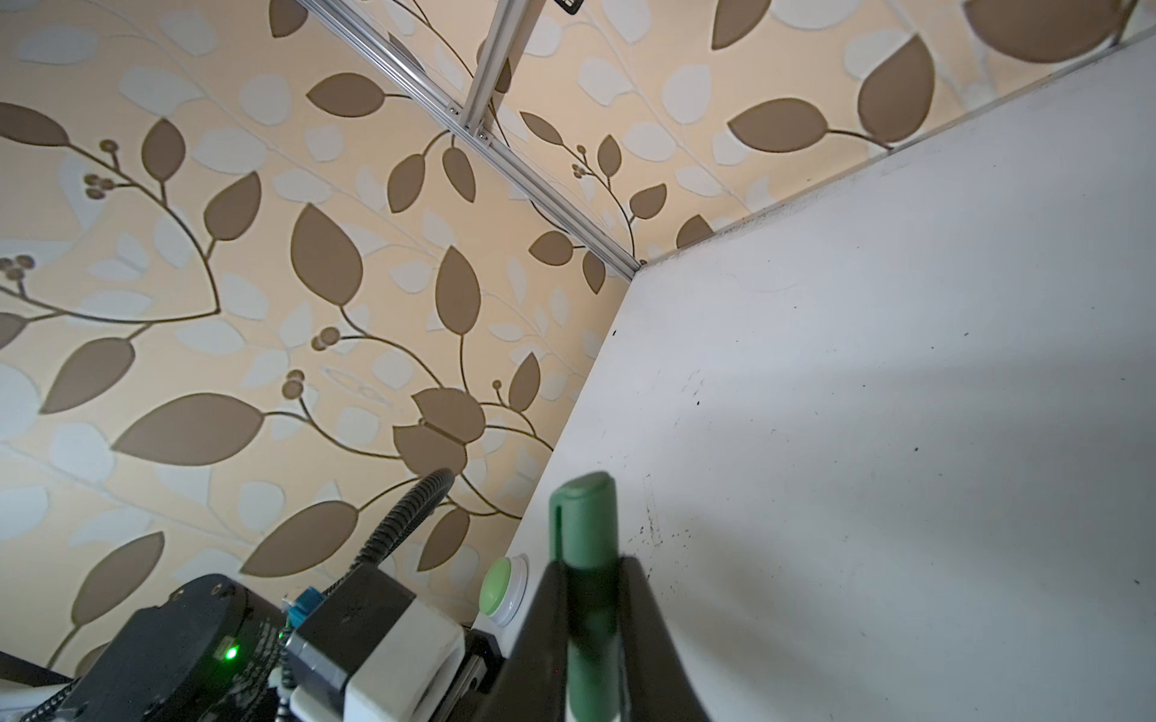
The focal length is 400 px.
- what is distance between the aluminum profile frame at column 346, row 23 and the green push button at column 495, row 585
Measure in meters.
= 0.880
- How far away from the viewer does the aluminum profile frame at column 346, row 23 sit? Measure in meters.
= 0.677
